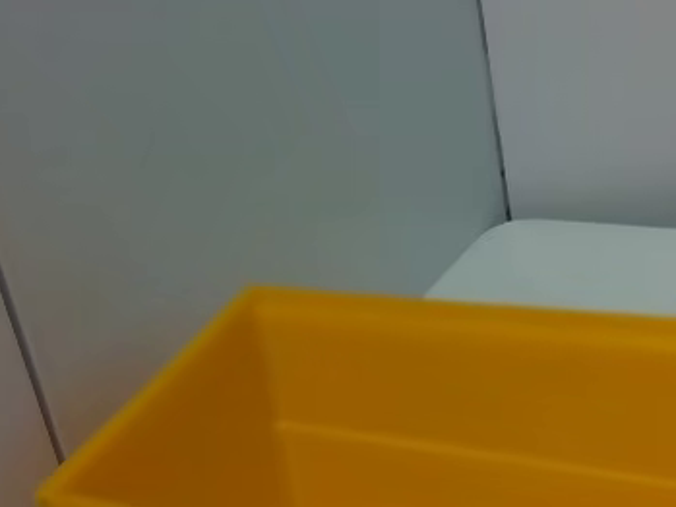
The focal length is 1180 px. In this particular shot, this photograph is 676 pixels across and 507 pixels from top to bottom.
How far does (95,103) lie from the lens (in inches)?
17.99

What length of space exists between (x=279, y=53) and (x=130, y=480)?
0.232m

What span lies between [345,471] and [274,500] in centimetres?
3.2

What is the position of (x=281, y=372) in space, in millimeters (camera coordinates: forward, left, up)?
(483, 23, -49)

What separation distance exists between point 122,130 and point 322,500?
0.581ft

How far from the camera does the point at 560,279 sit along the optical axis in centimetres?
69.5

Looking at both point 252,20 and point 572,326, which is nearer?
point 572,326

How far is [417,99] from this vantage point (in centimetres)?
67.9

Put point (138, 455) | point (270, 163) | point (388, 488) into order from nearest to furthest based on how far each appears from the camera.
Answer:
point (138, 455), point (388, 488), point (270, 163)

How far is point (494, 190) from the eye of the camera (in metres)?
0.775

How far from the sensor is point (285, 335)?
47.6 cm

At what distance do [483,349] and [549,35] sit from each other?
34.7cm

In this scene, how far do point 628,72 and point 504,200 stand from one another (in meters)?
0.116

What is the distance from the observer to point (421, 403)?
461 millimetres

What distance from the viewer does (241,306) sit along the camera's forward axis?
1.564 feet

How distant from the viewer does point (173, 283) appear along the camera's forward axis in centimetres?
50.7

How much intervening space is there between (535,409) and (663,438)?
4.4 centimetres

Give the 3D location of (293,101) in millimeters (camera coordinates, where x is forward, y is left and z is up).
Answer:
(573, 22, 74)

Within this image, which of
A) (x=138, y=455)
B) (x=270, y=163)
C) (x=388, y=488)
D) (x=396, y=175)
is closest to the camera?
(x=138, y=455)

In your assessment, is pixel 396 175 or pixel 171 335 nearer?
pixel 171 335

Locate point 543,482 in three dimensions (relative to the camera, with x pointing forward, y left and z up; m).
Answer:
(0.452, -0.076, -0.086)

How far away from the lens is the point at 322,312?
0.468 metres

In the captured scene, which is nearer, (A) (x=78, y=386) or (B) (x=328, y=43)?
(A) (x=78, y=386)
